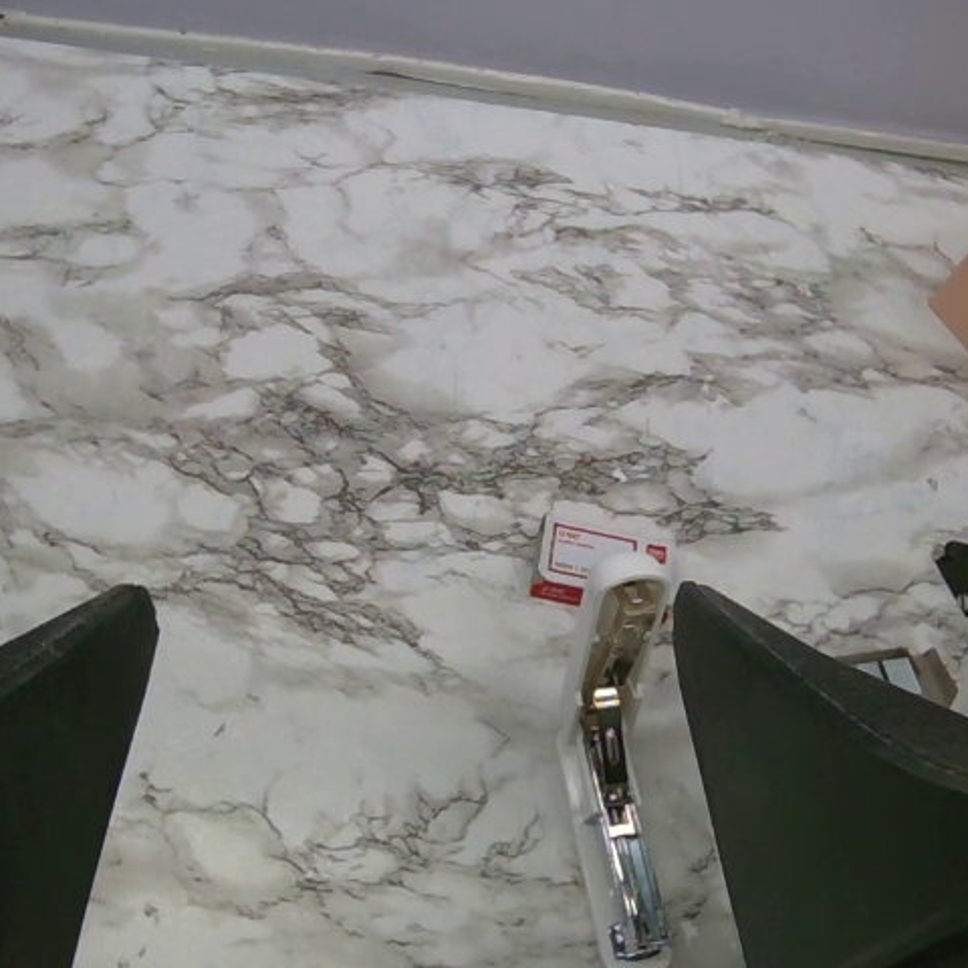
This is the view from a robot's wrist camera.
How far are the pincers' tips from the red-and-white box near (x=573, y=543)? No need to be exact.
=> From the end effector fingertips to the red-and-white box it is 11 inches.
